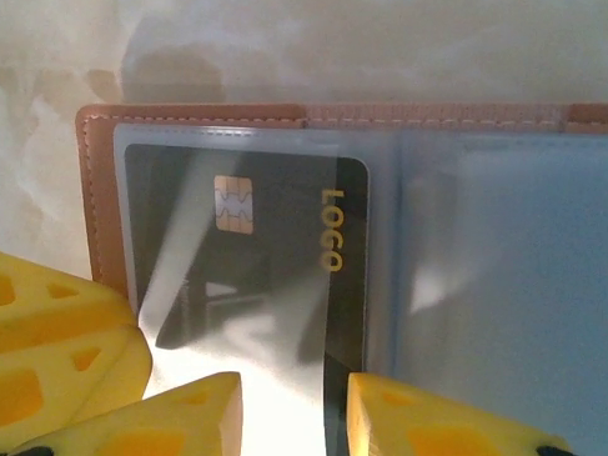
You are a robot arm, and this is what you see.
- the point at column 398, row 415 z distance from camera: 74 millimeters
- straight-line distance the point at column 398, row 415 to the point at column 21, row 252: 124 millimeters
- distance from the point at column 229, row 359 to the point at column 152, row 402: 31 millimeters
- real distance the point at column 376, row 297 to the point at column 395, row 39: 47 millimeters
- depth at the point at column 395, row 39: 86 millimeters
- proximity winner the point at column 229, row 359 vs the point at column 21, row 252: The point at column 229, row 359
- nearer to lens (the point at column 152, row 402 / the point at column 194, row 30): The point at column 152, row 402
